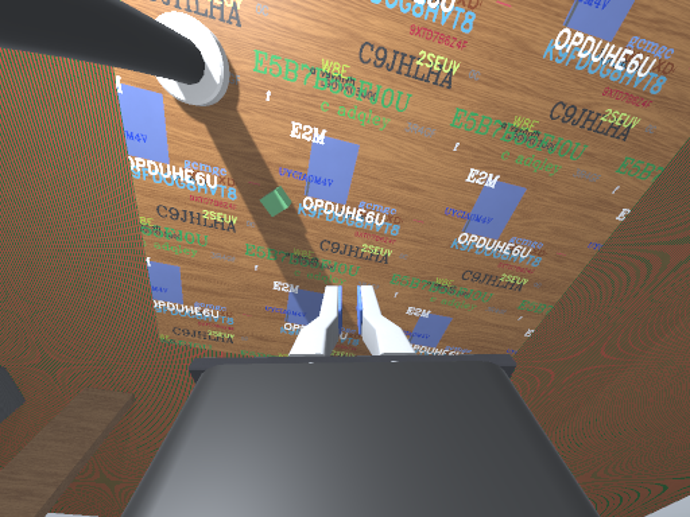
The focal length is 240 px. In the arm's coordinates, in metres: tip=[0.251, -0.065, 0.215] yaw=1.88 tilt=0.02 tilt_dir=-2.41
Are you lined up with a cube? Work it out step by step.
Cube: pixel (275, 201)
Where the gripper would land: (346, 197)
Error right in the image: about -0.106 m
Error up in the image: about 0.003 m
Image right, in the arm's axes = (cos(yaw), sin(yaw)) = (cos(1.88), sin(1.88)) = (-0.304, 0.953)
Image up, in the arm's axes = (-sin(yaw), cos(yaw)) = (-0.953, -0.304)
Move = error right * image right + error up * image up = -0.106 * (-0.304, 0.953) + 0.003 * (-0.953, -0.304) = (0.029, -0.102) m
Goal = tip + move = (0.251, -0.065) + (0.029, -0.102) = (0.280, -0.167) m
Length of the move = sqrt(0.029^2 + (-0.102)^2) = 0.106 m
Lined up (within 0.02 m)? 0.106 >= 0.02, so no
